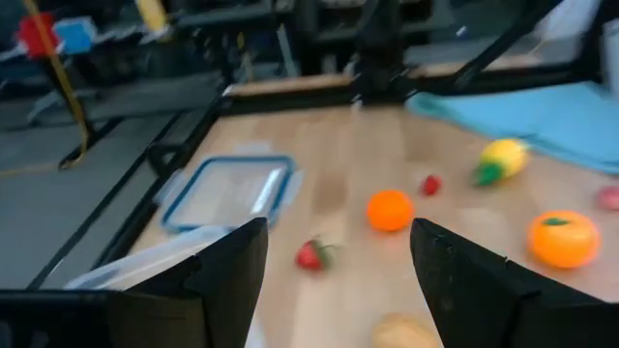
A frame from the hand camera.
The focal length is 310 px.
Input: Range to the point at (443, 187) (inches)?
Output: About 16.8 in
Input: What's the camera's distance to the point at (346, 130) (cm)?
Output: About 57.7 cm
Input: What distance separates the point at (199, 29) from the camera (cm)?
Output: About 97.3 cm
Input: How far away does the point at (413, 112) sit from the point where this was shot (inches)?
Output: About 23.2 in
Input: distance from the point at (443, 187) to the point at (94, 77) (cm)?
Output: About 413.6 cm
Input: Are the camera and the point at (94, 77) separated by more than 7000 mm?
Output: No
